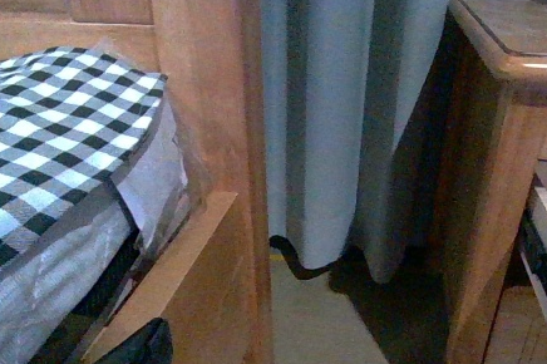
Moving forward 6.7 centimeters along where it's aimed, does the hand stay short of the black-and-white checked cover at (9,141)?
yes
Tell me which way, left or right, the TCP should go for the black-and-white checked cover at (9,141).
left
